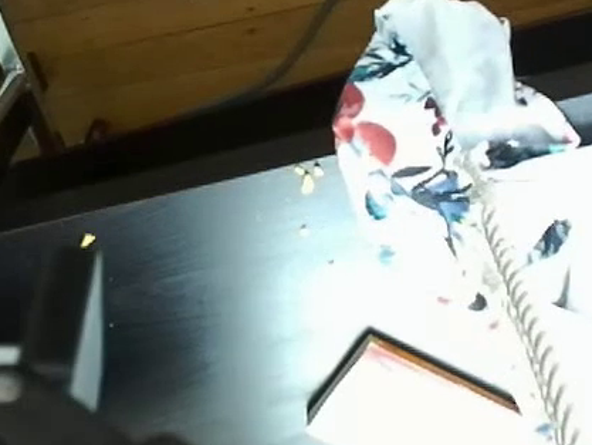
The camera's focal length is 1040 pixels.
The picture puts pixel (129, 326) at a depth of 90 centimetres.
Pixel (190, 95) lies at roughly 125 centimetres from the camera.
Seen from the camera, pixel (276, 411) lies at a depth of 95 centimetres.
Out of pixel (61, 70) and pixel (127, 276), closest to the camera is pixel (127, 276).
